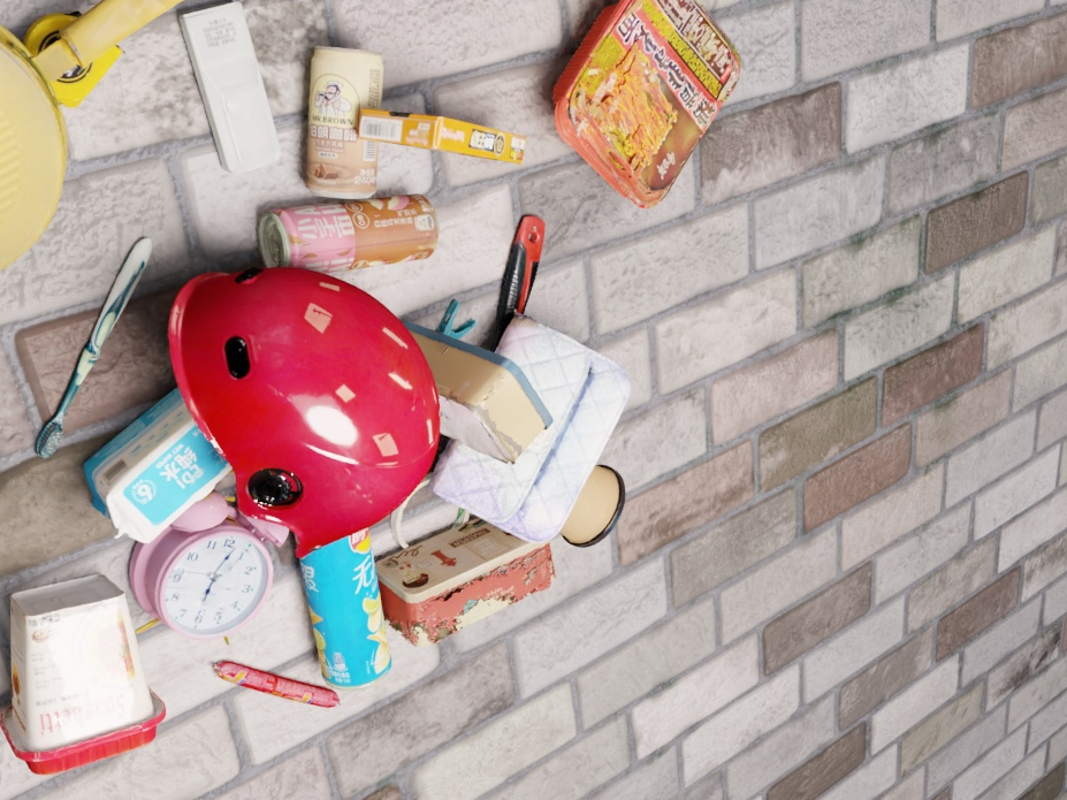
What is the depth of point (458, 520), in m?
1.05
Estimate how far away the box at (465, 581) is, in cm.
103.4
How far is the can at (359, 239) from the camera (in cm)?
89.1
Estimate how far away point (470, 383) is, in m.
0.90
